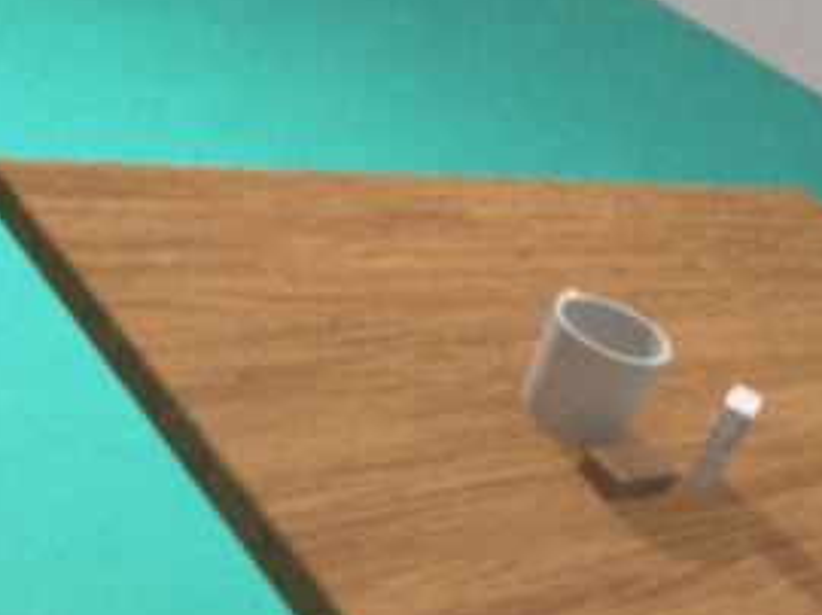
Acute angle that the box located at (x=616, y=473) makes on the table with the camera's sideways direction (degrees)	33°
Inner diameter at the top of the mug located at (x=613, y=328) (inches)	2.8 inches
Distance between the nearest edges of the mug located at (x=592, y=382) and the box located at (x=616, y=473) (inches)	0.7 inches
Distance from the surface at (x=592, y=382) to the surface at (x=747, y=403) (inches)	3.8 inches
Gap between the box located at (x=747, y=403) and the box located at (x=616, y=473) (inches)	0.9 inches
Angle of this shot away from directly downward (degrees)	64°
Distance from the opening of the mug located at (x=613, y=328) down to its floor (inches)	2.3 inches
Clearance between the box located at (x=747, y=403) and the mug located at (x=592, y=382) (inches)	1.7 inches
